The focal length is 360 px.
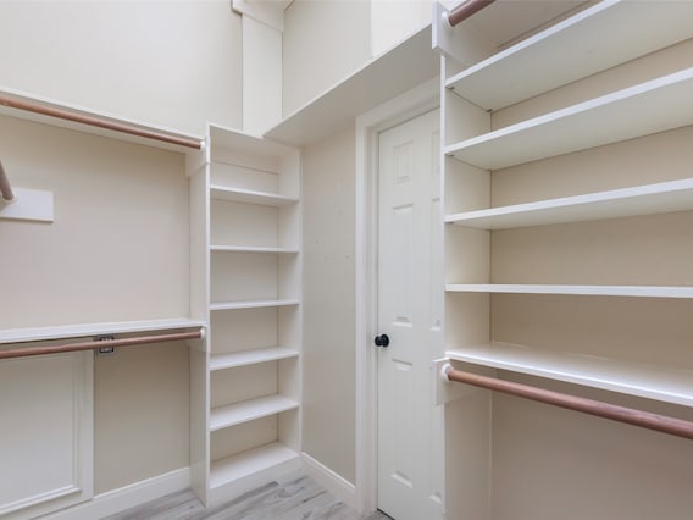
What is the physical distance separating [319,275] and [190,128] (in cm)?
122

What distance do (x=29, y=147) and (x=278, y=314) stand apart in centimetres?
167

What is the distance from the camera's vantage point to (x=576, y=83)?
4.02ft

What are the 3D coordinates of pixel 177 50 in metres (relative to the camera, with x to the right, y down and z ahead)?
(-1.03, -1.28, 2.23)

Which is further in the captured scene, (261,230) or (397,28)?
(261,230)

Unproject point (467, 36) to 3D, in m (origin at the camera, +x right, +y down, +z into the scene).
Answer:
(0.44, -0.82, 1.32)

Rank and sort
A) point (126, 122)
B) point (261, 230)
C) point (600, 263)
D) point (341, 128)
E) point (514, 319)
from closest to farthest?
point (600, 263)
point (514, 319)
point (126, 122)
point (341, 128)
point (261, 230)

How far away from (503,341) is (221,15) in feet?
8.44

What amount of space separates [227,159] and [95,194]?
793mm

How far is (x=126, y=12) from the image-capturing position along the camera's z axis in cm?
206

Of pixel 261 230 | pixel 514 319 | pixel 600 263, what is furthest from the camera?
pixel 261 230

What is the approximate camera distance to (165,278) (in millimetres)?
2195

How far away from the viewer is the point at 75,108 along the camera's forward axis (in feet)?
5.53

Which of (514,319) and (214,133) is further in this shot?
(214,133)

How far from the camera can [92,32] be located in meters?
1.96

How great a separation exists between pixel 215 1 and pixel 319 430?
9.28ft

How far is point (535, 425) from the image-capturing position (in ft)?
4.39

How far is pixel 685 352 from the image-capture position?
101cm

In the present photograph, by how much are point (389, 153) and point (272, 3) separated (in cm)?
150

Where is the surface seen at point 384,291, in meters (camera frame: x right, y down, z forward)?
(0.21, 0.17, 2.00)

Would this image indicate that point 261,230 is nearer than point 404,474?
No

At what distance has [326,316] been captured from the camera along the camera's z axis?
229 centimetres

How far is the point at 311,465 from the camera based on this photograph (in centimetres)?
235
